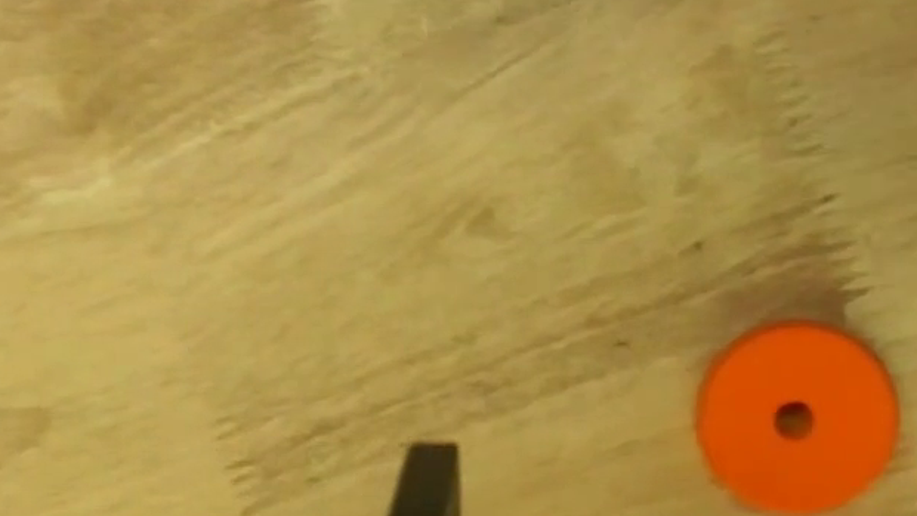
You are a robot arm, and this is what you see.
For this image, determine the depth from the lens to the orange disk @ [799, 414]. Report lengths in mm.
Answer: 210 mm or so.
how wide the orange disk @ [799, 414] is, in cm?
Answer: I'd put it at 3.8 cm.
